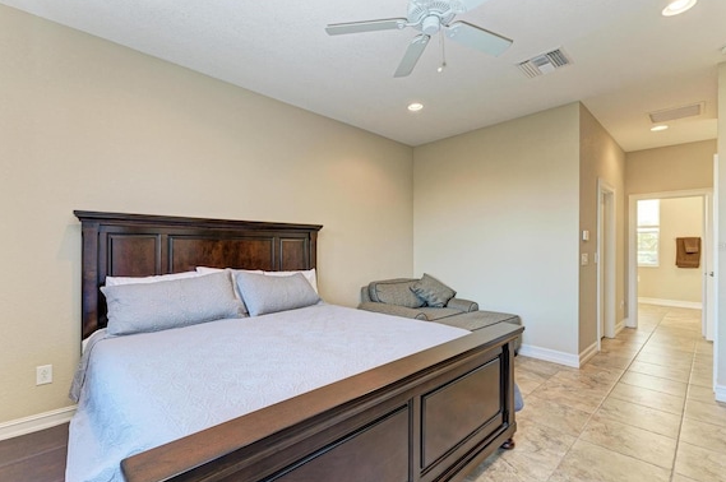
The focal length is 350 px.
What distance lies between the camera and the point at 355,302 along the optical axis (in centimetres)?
442

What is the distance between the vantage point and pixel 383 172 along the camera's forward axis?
489 cm

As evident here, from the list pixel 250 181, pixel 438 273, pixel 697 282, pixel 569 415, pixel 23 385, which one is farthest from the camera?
pixel 697 282

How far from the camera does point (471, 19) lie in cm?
238

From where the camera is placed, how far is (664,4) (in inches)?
88.6

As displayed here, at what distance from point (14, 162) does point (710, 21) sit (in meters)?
4.69

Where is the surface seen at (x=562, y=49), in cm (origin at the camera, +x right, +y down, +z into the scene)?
(152, -147, 272)

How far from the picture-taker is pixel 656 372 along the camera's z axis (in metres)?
3.54

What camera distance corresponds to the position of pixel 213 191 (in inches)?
123

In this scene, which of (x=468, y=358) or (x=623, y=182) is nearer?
(x=468, y=358)

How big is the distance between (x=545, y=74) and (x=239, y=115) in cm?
282

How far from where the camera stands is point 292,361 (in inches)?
63.8

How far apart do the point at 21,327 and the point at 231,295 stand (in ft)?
4.25

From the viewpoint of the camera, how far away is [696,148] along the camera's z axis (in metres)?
5.19

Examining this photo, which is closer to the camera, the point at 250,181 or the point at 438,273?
the point at 250,181

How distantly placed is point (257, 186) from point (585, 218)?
3.52 metres

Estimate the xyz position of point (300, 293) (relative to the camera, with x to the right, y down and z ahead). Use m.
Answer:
(-0.56, 0.47, 3.03)

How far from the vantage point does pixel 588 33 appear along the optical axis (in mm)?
2532

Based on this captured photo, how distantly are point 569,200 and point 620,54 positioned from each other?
1.42 metres

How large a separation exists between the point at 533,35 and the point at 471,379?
2.41 meters

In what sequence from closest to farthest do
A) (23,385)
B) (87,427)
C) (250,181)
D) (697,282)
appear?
(87,427)
(23,385)
(250,181)
(697,282)

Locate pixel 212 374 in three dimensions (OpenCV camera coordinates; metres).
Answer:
(-0.64, 0.57, 1.45)
